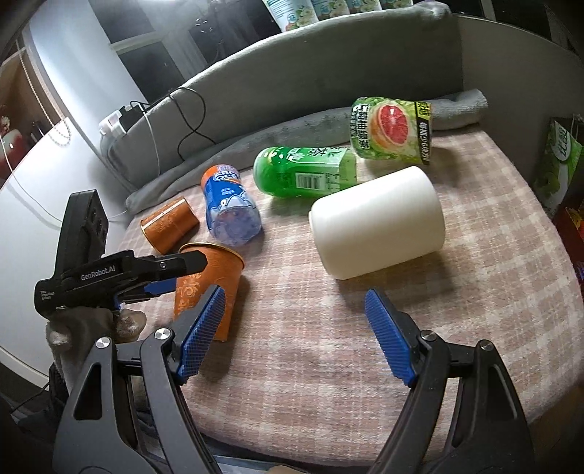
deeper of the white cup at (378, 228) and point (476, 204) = point (476, 204)
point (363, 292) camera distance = 17.9cm
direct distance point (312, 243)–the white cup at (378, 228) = 10.3cm
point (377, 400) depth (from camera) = 11.9cm
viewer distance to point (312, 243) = 23.9cm
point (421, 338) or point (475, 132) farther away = point (475, 132)
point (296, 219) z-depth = 27.0cm
